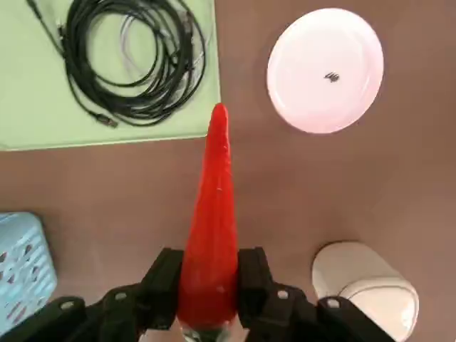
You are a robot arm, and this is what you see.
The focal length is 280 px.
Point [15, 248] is 8.5 cm above the work surface.
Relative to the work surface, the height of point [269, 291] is 37.6 cm.
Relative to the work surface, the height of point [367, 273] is 10.8 cm.
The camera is 46.1 cm above the work surface.
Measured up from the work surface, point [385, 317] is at 13.5 cm.
